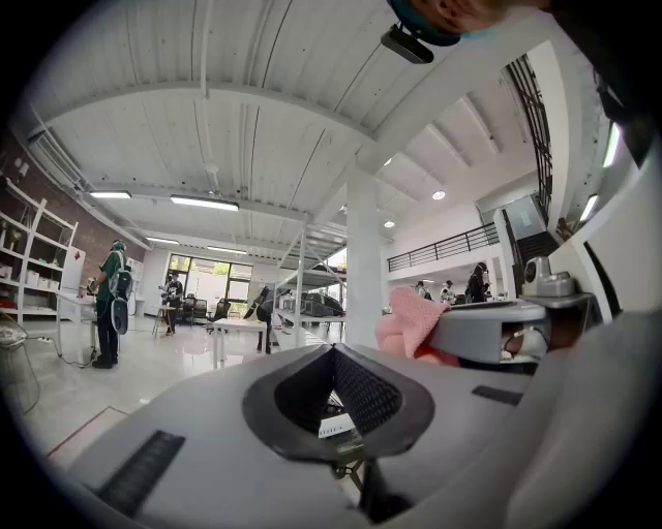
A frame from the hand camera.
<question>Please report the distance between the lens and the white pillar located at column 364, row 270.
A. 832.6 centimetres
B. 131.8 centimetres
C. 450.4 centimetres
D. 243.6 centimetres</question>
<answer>B</answer>
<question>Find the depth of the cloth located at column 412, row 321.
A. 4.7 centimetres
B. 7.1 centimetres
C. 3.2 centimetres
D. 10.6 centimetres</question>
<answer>D</answer>
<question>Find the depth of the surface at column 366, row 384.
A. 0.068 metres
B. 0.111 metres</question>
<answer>A</answer>
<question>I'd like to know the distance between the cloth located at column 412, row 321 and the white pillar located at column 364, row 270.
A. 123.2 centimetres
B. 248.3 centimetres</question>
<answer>A</answer>
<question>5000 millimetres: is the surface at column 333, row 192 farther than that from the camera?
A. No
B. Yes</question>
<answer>A</answer>
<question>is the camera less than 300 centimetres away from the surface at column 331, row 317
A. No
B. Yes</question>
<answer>B</answer>
